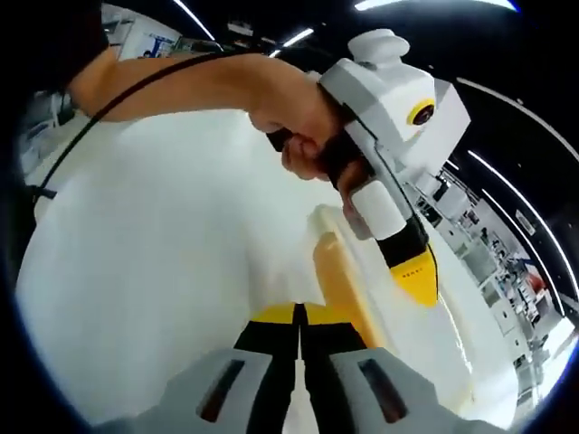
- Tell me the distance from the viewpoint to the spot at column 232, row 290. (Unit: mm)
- 145 mm
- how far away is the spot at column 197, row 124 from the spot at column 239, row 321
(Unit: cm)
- 45.0 cm
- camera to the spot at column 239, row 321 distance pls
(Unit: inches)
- 5.0 in
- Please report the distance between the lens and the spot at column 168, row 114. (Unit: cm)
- 34.8 cm
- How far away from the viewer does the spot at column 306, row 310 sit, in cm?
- 9.7 cm
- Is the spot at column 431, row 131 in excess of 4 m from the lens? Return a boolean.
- false
